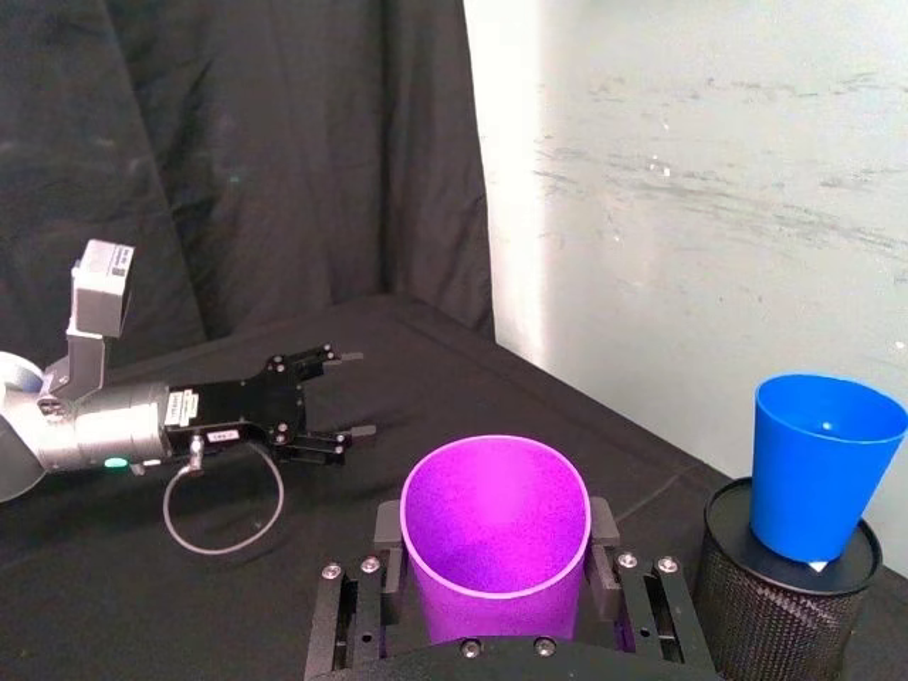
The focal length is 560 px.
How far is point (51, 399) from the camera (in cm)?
35.6
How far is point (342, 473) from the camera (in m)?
0.53
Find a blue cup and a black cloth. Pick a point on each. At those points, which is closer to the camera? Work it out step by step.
Blue cup: pixel (820, 495), depth ≈ 25.9 cm
Black cloth: pixel (105, 602), depth ≈ 40.9 cm
Depths: 25.9 < 40.9
Answer: blue cup
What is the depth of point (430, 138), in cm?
91.8
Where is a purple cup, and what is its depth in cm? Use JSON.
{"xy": [493, 504], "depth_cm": 17.5}
